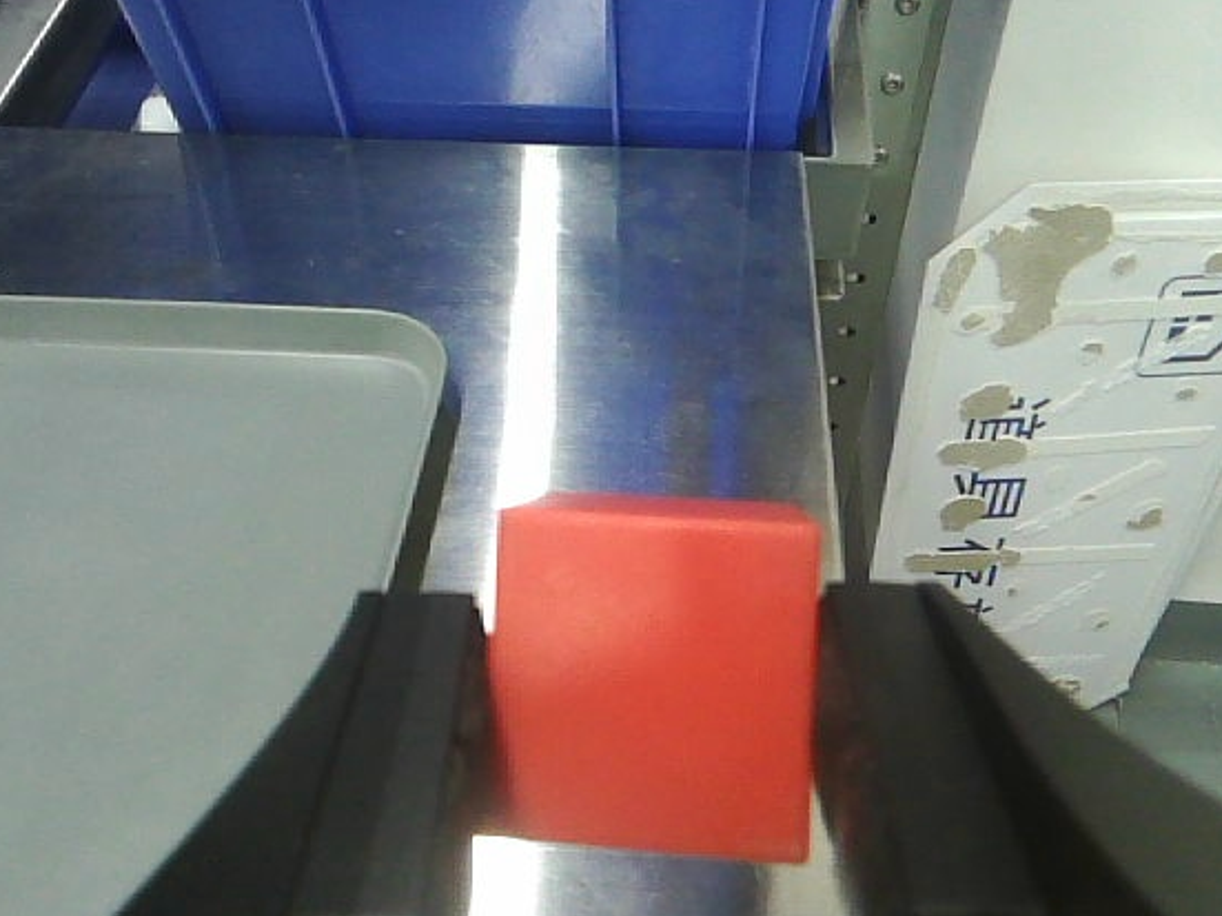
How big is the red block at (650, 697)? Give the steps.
Real size ≈ 3.4 cm
Edges: (644, 848), (658, 500)
Size in pixels = √((658 - 644)² + (848 - 500)²) = 348 px
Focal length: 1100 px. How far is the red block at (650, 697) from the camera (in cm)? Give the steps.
Depth = focal length × real size / size in pixels = 1100 × 3.4 / 348 = 10.7 cm
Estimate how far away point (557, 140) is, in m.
0.56
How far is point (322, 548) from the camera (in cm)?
35.3
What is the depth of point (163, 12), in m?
0.50
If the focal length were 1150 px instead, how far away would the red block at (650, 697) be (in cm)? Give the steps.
Depth = focal length × real size / size in pixels = 1150 × 3.4 / 348 = 11.2 cm
